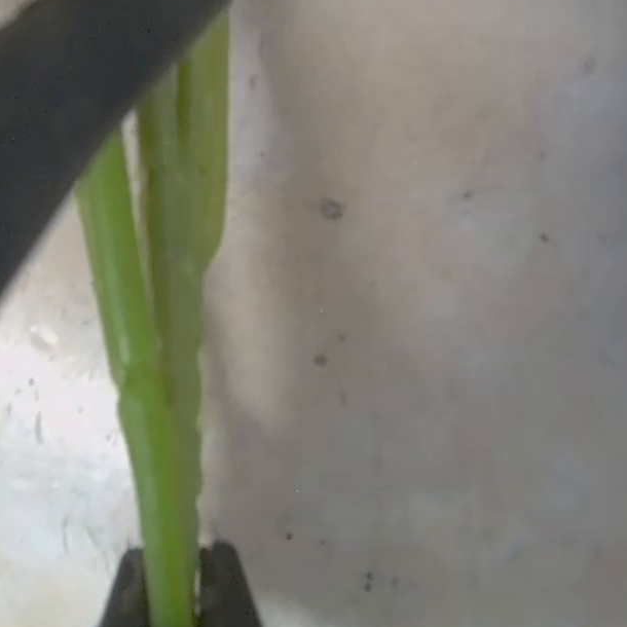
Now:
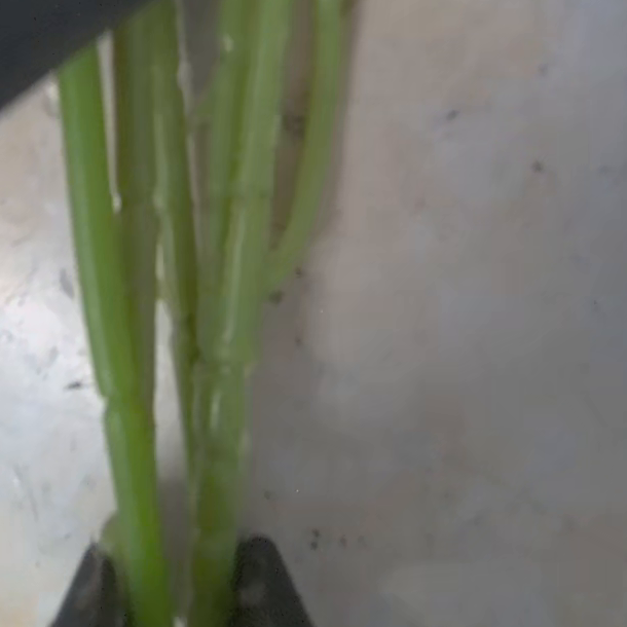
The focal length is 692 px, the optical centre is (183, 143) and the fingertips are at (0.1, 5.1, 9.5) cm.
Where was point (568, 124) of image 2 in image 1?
[567, 200]
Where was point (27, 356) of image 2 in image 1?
[98, 425]
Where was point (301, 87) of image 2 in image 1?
[334, 176]
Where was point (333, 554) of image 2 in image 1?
[386, 594]
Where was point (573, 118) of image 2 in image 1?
[570, 195]
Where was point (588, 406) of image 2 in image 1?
[605, 444]
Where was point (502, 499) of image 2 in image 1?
[534, 533]
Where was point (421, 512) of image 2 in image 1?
[463, 550]
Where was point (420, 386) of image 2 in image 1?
[454, 433]
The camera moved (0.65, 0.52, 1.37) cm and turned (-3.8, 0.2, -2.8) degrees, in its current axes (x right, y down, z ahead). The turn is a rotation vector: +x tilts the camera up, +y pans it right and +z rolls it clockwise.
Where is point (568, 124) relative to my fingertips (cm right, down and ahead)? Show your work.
In image 1: (567, 200)
Lens distortion: small, but non-square pixels can throw off triangulation
Depth by eye ~ 7.8 cm
Right of the camera = (x - centre x) * depth / focal length = (568 - 183) * 7.8 / 692 = 4.3 cm
Down from the camera = (y - centre y) * depth / focal length = (124 - 143) * 7.8 / 692 = -0.2 cm
From the fingertips = (right, down, depth) - fingertips = (4.3, -0.2, 7.8) - (0.1, 5.1, 9.5) = (4.2, -5.3, -1.7) cm
If I closed now, would that point be between the fingertips? no
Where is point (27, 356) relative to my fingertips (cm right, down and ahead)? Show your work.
In image 1: (98, 425)
Lens distortion: small
Corrected for the turn = (98, 425) rotated by (3.8, -0.2, 2.8) degrees = (85, 369)
Shift in x = 85 - 27 = 58 px
Pixels from centre = 85 - 183 = -98 px
Depth = (focal length * move right - pixels from centre * move ahead) / shift = (692 * 0.65 - (-98) * 1.37) / 58 = (449.8 - (-134.26)) / 58 = 584.06 / 58 = 10.1 cm
Right of the camera ~ -2.3 cm
Down from the camera ~ 2.9 cm
From the fingertips = (right, down, depth) - fingertips = (-2.3, 2.9, 10.1) - (0.1, 5.1, 9.5) = (-2.4, -2.2, 0.6) cm
If I closed now, would that point be between the fingertips? maybe
